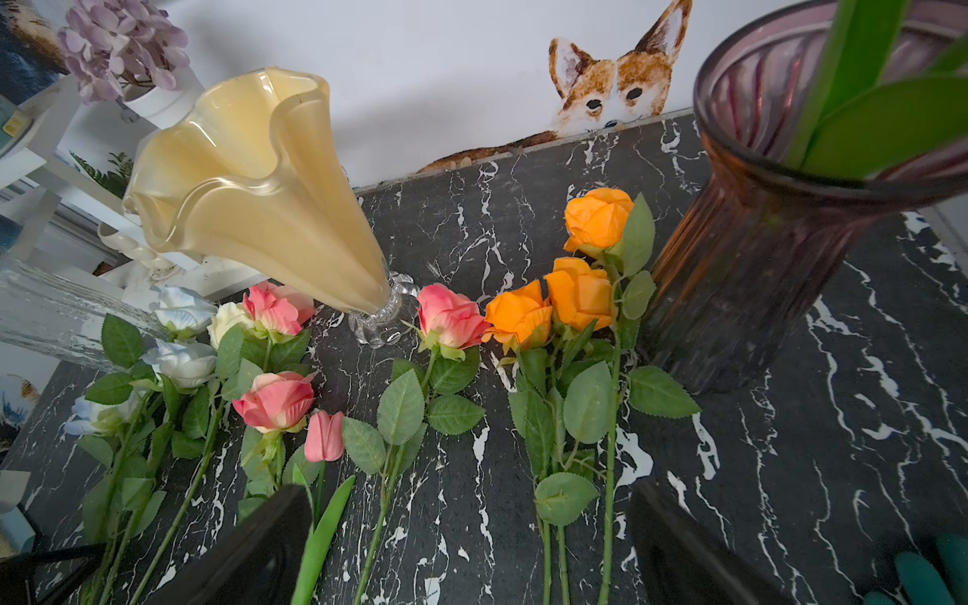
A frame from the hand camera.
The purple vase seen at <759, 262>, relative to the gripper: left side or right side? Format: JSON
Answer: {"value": "right"}
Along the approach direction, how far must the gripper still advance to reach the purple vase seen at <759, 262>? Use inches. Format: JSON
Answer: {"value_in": 3.6}
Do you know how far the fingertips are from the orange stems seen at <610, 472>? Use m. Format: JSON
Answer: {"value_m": 0.199}
